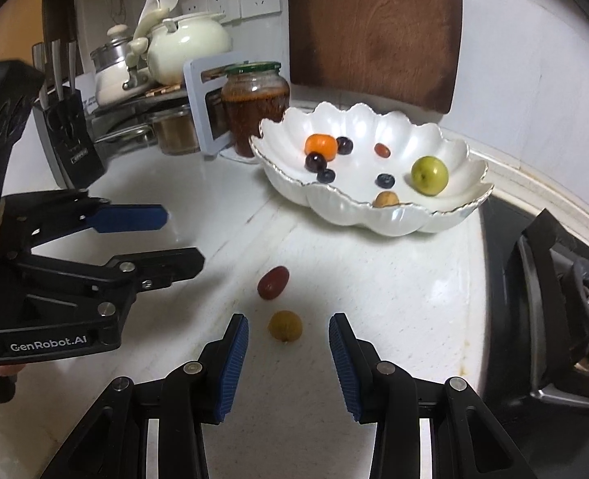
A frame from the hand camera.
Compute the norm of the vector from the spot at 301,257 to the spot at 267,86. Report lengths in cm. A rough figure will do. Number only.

24

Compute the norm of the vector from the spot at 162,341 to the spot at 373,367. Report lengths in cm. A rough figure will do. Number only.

16

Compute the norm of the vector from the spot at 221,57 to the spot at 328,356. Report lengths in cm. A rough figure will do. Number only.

42

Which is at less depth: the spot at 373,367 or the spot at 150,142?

spot at 373,367

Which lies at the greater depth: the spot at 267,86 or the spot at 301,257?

spot at 267,86

